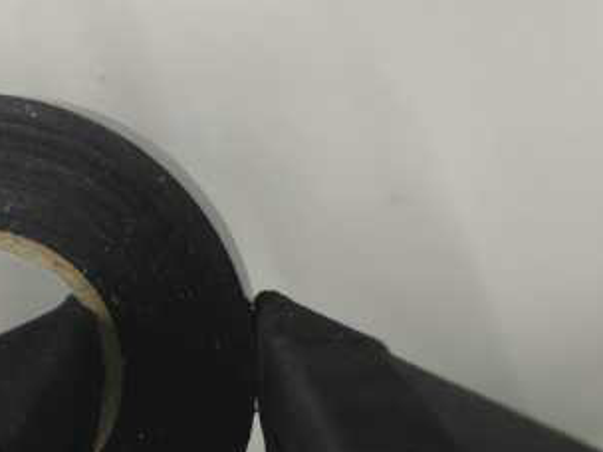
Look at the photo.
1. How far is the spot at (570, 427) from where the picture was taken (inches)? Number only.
9.1
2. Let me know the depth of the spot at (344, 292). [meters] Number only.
0.227
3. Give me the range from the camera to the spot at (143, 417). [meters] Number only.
0.143
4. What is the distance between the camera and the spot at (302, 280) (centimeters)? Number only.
22.6
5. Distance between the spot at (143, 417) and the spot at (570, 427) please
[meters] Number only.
0.111
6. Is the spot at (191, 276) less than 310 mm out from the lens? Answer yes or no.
Yes
